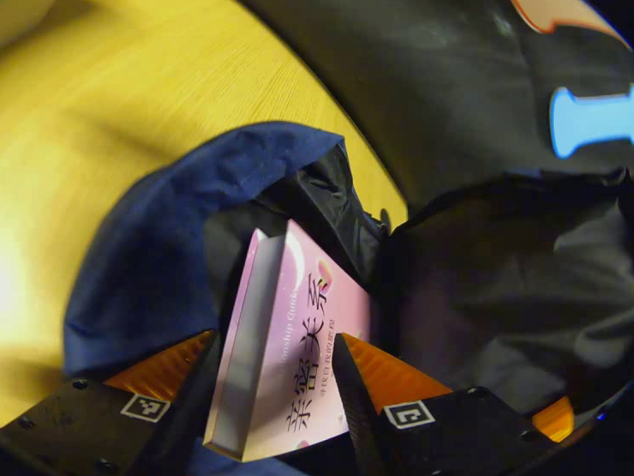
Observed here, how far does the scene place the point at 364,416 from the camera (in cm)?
7.5

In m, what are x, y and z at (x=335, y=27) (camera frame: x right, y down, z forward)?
(0.034, -0.296, 0.245)

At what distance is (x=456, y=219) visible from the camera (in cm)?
22.8

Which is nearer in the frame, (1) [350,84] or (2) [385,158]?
(1) [350,84]

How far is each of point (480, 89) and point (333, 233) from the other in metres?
0.317

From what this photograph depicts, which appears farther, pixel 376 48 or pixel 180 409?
pixel 376 48

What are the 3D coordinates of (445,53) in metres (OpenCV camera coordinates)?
(0.174, -0.256, 0.242)

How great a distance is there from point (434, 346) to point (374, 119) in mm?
378

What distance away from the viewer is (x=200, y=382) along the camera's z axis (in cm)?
9.2

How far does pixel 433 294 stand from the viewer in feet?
0.775

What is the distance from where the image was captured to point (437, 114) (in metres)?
0.353

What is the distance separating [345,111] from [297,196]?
293mm

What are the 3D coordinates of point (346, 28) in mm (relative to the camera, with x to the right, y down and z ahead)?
(48, -292, 245)

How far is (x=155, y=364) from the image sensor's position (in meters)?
0.090

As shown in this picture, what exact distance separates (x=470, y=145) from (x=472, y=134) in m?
0.030

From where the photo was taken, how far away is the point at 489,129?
0.343m

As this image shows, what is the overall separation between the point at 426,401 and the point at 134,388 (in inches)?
3.97

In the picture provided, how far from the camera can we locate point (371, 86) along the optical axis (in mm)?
337

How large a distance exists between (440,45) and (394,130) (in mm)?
198

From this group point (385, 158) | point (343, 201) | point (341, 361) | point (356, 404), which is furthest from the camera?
point (385, 158)

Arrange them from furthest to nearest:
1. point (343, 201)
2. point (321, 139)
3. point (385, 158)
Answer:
point (385, 158), point (343, 201), point (321, 139)

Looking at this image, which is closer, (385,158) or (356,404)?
(356,404)

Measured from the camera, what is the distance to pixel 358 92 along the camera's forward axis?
1.167 ft
